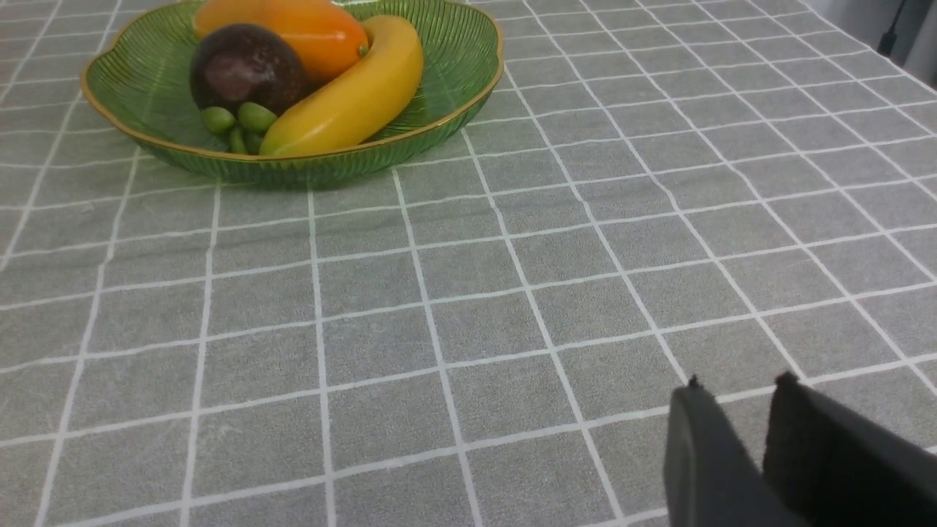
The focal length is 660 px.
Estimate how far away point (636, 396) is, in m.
0.265
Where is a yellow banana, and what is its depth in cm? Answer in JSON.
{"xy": [340, 116], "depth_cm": 37.2}
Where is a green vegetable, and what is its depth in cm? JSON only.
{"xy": [255, 118], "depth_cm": 36.2}
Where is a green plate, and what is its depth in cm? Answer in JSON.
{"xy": [135, 79], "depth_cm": 41.2}
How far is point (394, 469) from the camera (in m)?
0.240
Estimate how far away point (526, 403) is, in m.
0.262
